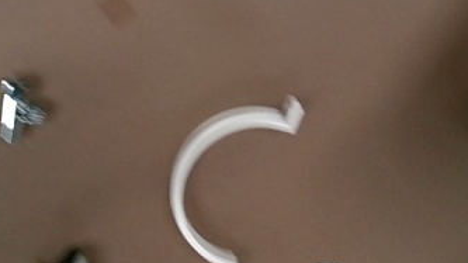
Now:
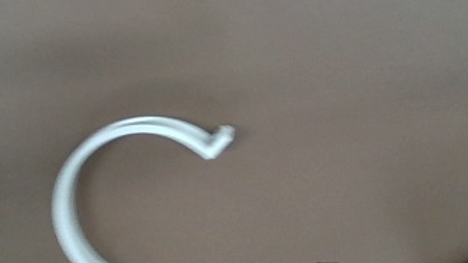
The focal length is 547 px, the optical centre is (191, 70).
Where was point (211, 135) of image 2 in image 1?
[283, 111]
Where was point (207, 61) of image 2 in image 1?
[258, 51]
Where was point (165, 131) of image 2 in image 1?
[246, 122]
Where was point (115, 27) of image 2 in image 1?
[172, 52]
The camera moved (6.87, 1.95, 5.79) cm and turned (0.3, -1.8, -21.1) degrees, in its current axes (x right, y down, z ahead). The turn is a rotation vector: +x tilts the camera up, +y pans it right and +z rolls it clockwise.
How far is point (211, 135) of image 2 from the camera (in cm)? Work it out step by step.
Same point in image 1: (283, 111)
Lens distortion: small
With the camera's turn undone = (283, 111) rotated by (-0.3, 1.8, 21.1) degrees = (279, 148)
Parallax in x = 279 − 211 = 68 px
Pixels from centre = 279 − 191 = 88 px
Depth = (focal length × move right − pixels from centre × move ahead) / parallax = (547 × 6.87 − 88 × 5.79) / 68 = (3757.89 − 509.52) / 68 = 3248.37 / 68 = 47.8 cm
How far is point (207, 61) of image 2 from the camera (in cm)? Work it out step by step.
Same point in image 1: (258, 51)
Lens distortion: small
With the camera's turn undone = (258, 51) rotated by (-0.3, 1.8, 21.1) degrees = (277, 82)
Parallax in x = 277 − 207 = 70 px
Pixels from centre = 277 − 191 = 86 px
Depth = (focal length × move right − pixels from centre × move ahead) / parallax = (547 × 6.87 − 86 × 5.79) / 70 = (3757.89 − 497.94) / 70 = 3259.95 / 70 = 46.6 cm
